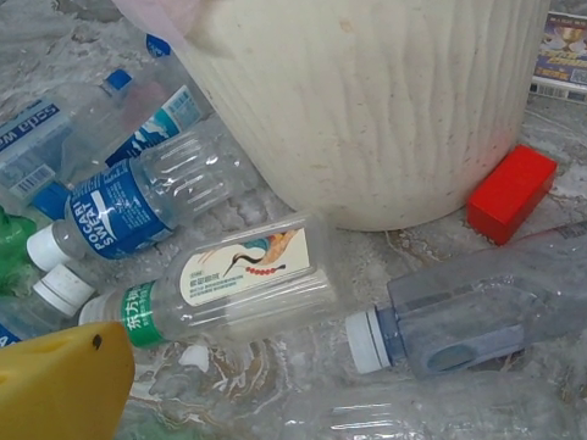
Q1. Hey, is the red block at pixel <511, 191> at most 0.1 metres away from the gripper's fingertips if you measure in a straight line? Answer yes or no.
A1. no

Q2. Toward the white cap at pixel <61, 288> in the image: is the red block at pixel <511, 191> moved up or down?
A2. down

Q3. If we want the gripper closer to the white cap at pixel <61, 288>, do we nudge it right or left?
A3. left

